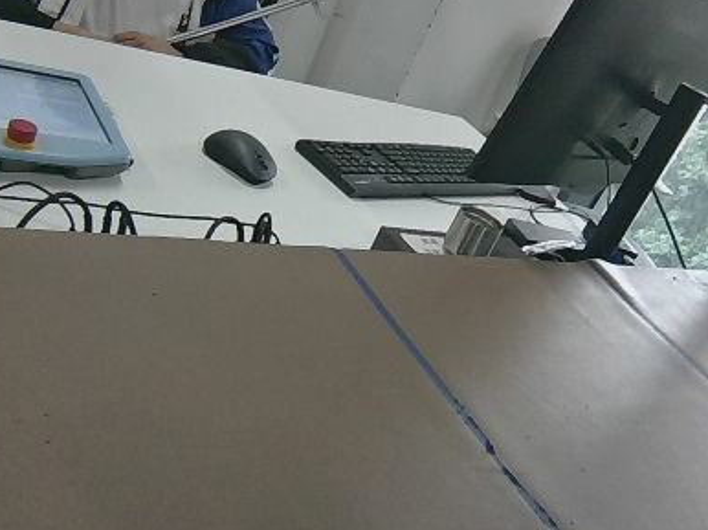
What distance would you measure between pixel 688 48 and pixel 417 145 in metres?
0.472

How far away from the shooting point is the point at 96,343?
1.905 feet

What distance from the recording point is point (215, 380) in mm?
598

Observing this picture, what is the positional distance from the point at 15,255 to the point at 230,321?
0.161 metres

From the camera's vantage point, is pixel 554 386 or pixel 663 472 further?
pixel 554 386

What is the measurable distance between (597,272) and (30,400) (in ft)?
2.510

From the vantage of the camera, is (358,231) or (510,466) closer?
(510,466)

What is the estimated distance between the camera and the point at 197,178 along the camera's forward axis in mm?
1060

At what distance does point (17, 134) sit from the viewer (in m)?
0.888

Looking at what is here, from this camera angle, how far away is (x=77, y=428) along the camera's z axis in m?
0.511

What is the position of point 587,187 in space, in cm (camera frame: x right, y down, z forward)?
(35.8, -11.8, 129.3)

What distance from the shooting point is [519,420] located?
0.713 m

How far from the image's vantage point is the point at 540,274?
100.1cm

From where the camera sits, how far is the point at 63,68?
116.5 cm

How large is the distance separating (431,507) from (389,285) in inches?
11.06

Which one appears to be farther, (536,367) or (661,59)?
(661,59)

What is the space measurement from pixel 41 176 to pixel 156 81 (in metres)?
0.390

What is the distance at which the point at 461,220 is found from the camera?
3.318 feet

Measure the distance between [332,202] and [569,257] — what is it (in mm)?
367

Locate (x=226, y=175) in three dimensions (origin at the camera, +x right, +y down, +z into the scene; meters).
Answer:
(-0.163, -0.116, 1.103)

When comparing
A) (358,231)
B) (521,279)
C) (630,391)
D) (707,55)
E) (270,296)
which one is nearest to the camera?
(270,296)

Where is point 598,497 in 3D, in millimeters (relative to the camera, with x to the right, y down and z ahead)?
(193, 184, 666)

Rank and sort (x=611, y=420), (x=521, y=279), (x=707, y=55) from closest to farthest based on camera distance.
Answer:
(x=611, y=420), (x=521, y=279), (x=707, y=55)
